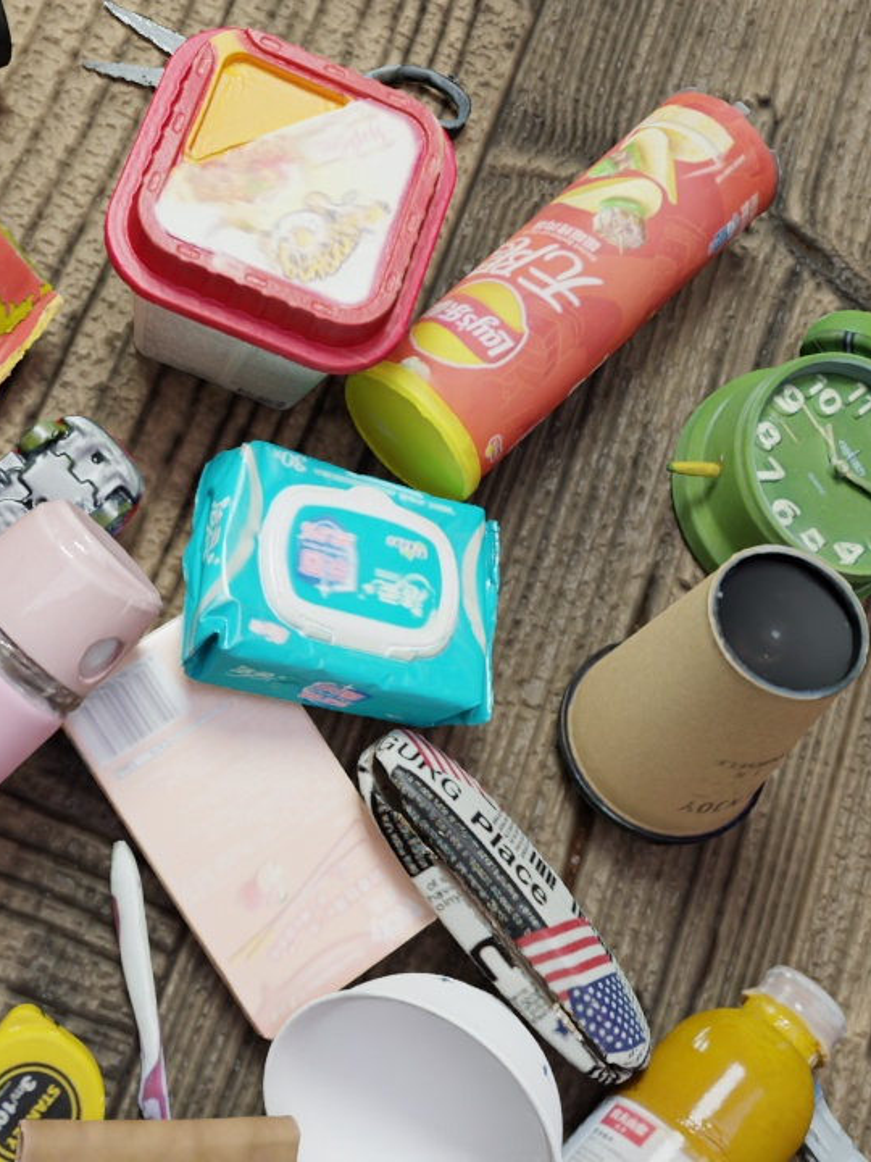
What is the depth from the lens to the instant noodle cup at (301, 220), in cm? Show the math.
Edges: (337, 64), (212, 383)
Physical size across the line of sight ≈ 13.5 cm
Apparent size = √((337 − 212)² + (383 − 64)²) = 343 px
Focal length ≈ 1480 px
Depth = focal length × physical size ÷ apparent size = 1480 × 13.5 ÷ 343 = 58.3 cm
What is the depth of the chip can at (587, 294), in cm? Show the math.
Edges: (378, 461), (755, 126)
Physical size across the line of sight ≈ 21.9 cm
Apparent size = √((755 − 378)² + (461 − 126)²) = 504 px
Depth = focal length × physical size ÷ apparent size = 1480 × 21.9 ÷ 504 = 64.3 cm
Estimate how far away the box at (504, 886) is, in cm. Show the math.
Edges: (376, 743), (636, 1072)
Physical size across the line of sight ≈ 16.6 cm
Apparent size = √((636 − 376)² + (1072 − 743)²) = 419 px
Depth = focal length × physical size ÷ apparent size = 1480 × 16.6 ÷ 419 = 58.6 cm
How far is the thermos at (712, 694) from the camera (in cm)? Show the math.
Edges: (814, 557), (605, 815)
Physical size across the line of sight ≈ 13.2 cm
Apparent size = √((814 − 605)² + (815 − 557)²) = 332 px
Depth = focal length × physical size ÷ apparent size = 1480 × 13.2 ÷ 332 = 58.8 cm
